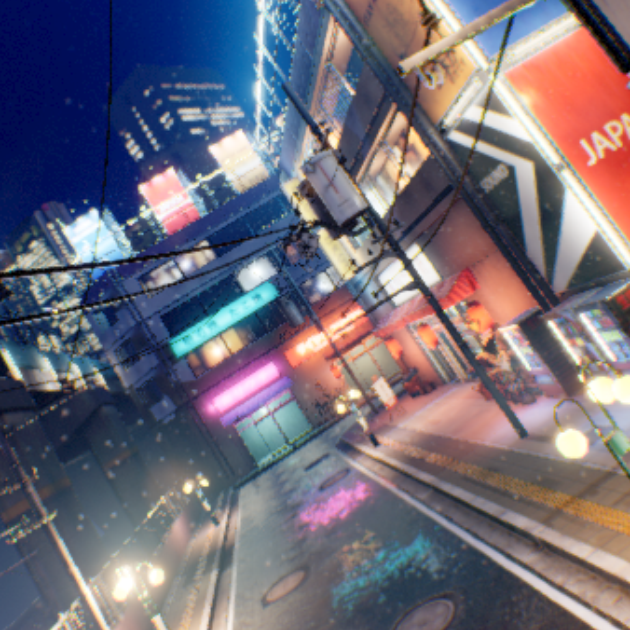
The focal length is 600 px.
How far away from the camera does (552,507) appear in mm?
9953

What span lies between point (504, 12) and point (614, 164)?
8.08m

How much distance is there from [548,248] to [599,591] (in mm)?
7168

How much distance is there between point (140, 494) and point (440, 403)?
60.4ft

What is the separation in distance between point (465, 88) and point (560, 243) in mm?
3744

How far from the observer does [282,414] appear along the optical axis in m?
41.7

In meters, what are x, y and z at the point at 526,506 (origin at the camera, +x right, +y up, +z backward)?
(3.50, -3.15, -10.56)

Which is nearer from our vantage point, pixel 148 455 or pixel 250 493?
pixel 250 493

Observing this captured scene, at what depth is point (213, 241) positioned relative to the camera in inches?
1575

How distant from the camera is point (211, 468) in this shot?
37.7 meters

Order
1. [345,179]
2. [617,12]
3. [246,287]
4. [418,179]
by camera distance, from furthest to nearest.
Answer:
[246,287]
[418,179]
[345,179]
[617,12]

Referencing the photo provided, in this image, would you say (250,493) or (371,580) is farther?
(250,493)

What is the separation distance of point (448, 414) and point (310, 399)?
63.6 ft

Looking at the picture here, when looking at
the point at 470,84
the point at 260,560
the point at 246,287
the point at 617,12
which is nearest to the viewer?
the point at 617,12

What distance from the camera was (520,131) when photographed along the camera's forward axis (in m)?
11.4

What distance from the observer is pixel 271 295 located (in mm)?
39204

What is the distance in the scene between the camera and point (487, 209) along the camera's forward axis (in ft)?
45.6

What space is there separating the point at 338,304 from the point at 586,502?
3054cm

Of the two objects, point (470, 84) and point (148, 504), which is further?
point (148, 504)

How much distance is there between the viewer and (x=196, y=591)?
18.0 metres

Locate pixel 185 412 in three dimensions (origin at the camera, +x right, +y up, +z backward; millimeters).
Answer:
(-8284, -6054, -37738)

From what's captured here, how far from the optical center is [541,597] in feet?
27.3

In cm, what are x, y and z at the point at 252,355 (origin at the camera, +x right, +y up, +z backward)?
(-414, -246, -3866)
